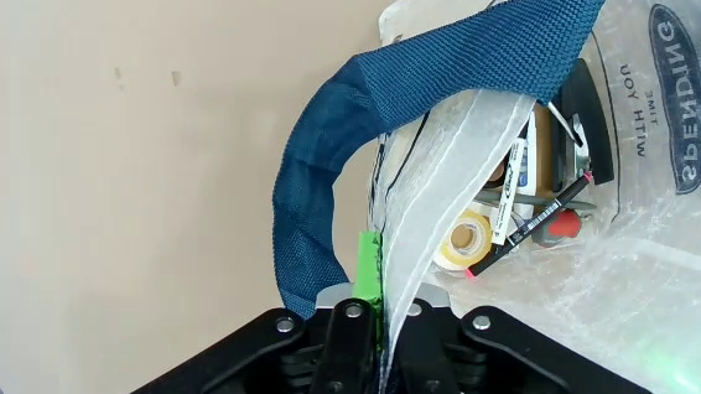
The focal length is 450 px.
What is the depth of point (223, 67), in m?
0.37
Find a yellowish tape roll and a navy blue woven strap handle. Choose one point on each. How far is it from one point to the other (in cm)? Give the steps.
Yellowish tape roll: pixel (466, 245), depth: about 22.8 cm
Navy blue woven strap handle: pixel (522, 45), depth: about 10.2 cm
Offset across the image: about 7.8 cm
Depth offset = 22.8 - 10.2 = 12.6 cm
Distance = sqrt(offset across the image^2 + depth offset^2) = sqrt(7.8^2 + 12.6^2) = 14.8 cm
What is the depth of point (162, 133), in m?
0.36
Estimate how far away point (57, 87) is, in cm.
33.5
